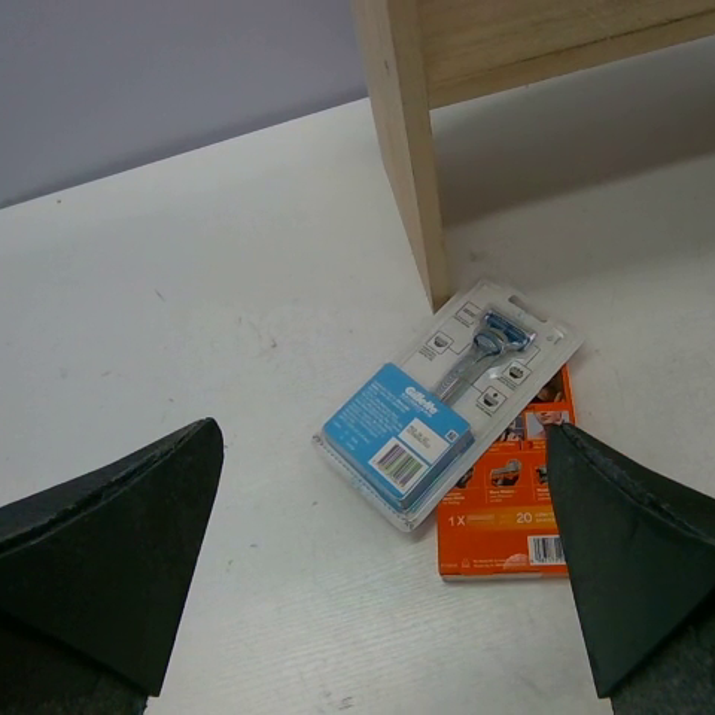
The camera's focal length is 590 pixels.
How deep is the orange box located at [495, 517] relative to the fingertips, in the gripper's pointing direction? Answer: 8.3 cm.
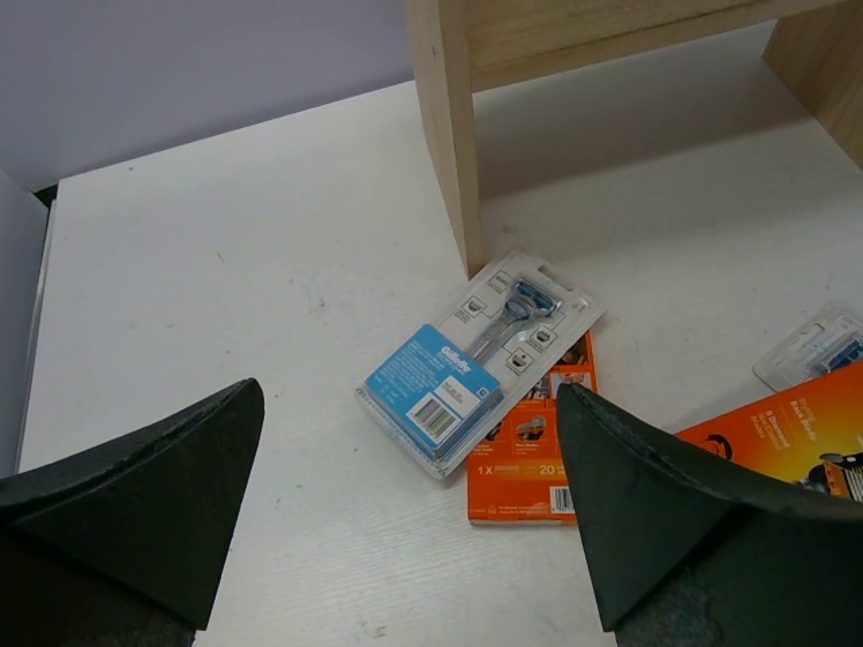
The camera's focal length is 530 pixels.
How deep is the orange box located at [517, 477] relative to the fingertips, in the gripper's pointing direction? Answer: 7.5 cm.
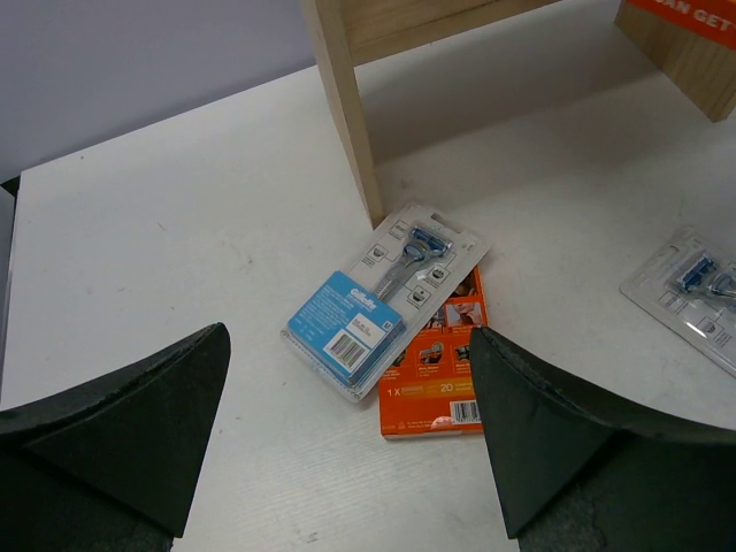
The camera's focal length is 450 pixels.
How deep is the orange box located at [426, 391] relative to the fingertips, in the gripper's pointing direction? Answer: 8.4 cm.
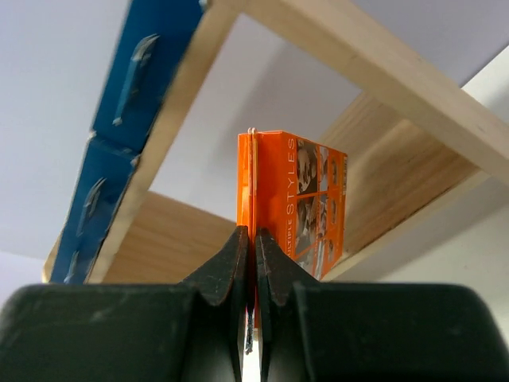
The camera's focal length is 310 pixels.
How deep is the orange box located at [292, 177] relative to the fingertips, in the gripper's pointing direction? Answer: 2.4 cm.
